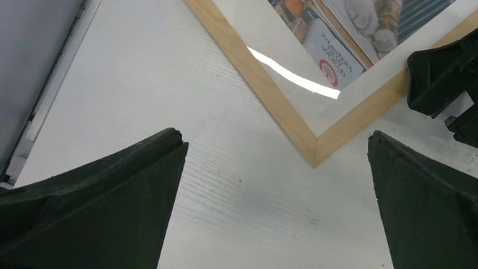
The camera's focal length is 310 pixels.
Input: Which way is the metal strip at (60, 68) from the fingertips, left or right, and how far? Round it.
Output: 22 cm to the left
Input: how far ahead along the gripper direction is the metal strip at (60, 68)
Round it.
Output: approximately 14 cm
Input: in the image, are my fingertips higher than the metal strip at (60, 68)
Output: no
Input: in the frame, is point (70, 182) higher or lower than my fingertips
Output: lower
